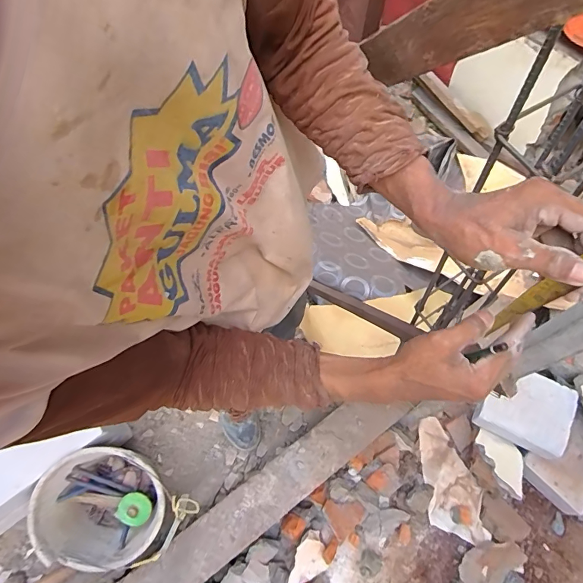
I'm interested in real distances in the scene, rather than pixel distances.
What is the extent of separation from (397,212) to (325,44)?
1254 millimetres

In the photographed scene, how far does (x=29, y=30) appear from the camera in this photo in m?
0.163

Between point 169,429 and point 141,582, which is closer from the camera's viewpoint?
point 141,582

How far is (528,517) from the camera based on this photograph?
118.4 centimetres

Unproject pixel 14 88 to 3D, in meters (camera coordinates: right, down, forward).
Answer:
(-0.108, -0.080, 0.169)

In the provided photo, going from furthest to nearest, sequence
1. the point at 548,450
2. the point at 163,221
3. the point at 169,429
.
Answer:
the point at 169,429 > the point at 548,450 > the point at 163,221

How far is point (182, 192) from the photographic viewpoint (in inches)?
11.12

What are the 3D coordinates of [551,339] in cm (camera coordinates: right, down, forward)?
(28.8, 5.3, 43.3)

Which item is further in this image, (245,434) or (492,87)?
(492,87)

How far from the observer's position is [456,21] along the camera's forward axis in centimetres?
28.3

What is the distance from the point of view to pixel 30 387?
10.11 inches

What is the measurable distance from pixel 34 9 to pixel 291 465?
3.767ft

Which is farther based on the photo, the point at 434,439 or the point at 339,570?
the point at 434,439

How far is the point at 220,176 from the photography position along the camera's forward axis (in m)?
0.327

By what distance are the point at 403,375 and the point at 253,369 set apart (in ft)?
0.479

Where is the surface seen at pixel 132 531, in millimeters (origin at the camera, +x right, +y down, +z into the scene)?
(-406, 621, 1113)

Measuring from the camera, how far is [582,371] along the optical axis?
3.855 feet

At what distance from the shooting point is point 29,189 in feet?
0.634

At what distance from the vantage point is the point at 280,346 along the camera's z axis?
1.425 ft

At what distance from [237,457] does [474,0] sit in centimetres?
128.8

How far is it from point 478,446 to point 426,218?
3.515ft

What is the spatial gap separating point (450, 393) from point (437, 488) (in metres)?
1.040

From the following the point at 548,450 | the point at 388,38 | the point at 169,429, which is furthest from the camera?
the point at 169,429
